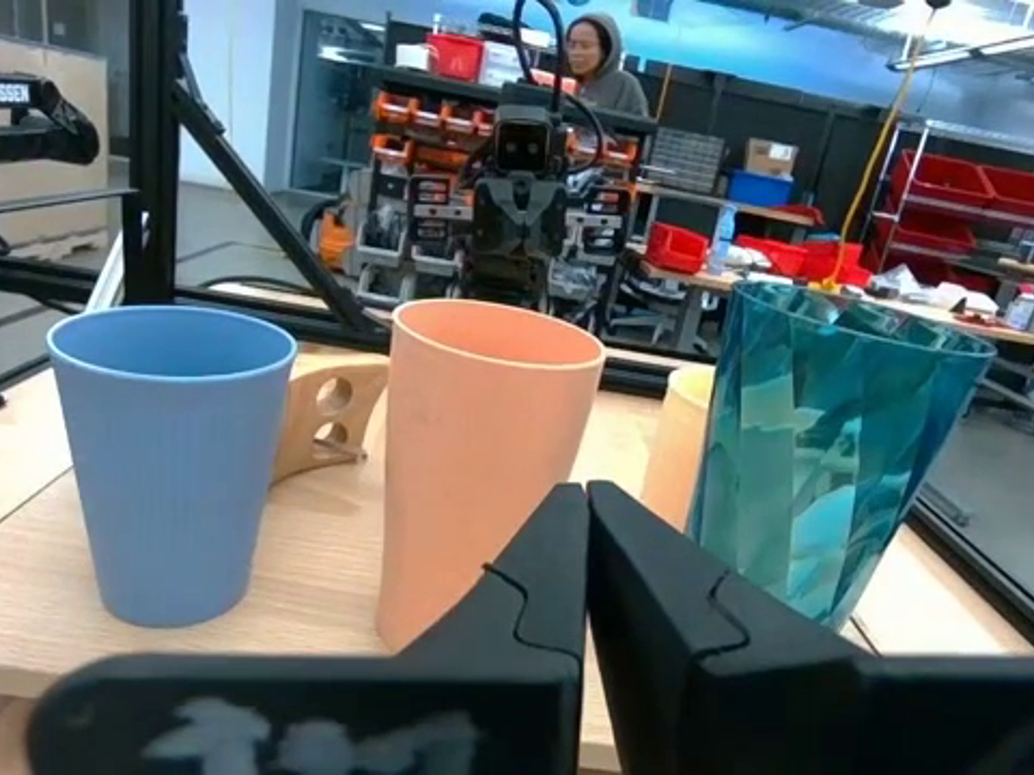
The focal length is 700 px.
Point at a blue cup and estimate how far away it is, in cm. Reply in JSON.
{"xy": [212, 407], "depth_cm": 22.7}
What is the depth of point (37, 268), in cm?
73.8
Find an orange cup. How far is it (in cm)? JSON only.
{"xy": [494, 364], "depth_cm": 21.4}
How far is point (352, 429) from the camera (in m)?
0.399
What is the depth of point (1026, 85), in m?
4.505
